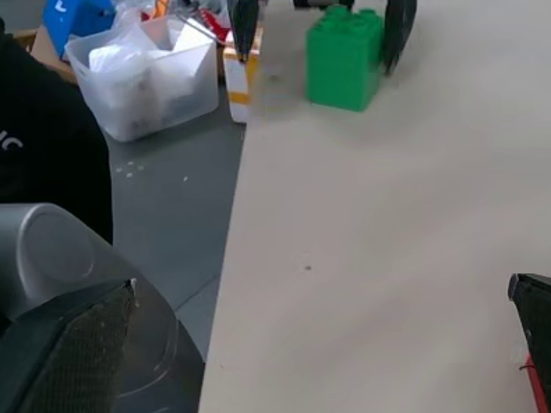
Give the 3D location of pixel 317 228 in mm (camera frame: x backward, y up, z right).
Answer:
(-234, -9, 18)

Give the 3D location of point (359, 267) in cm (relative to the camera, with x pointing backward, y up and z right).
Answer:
(-21.4, -2.4, 3.3)

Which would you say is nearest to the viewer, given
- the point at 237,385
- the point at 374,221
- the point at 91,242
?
the point at 237,385

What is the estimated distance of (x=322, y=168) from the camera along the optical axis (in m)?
0.267

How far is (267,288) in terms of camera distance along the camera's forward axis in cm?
21.0

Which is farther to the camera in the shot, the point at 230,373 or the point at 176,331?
the point at 176,331

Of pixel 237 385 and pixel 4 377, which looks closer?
pixel 4 377

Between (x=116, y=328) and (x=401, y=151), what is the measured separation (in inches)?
8.18

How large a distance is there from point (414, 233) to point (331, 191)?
45 mm

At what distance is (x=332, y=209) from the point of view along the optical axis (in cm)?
24.2

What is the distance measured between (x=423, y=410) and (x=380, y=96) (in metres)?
0.197

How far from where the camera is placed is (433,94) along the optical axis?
1.031 ft

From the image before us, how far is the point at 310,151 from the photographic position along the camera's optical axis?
11.00 inches

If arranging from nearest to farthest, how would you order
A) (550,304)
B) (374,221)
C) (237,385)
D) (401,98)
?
(550,304) < (237,385) < (374,221) < (401,98)

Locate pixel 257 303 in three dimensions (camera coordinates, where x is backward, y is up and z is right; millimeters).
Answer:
(-204, -36, -7)

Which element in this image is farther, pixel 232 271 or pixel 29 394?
pixel 232 271

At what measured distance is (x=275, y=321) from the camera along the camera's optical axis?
197 millimetres

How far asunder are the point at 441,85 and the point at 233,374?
0.218 meters

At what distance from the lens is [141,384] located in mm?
464

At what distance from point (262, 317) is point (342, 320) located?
0.029 metres

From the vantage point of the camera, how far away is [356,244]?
0.224 m

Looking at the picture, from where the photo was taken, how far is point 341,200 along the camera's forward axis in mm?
247

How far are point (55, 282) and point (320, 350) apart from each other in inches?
9.68
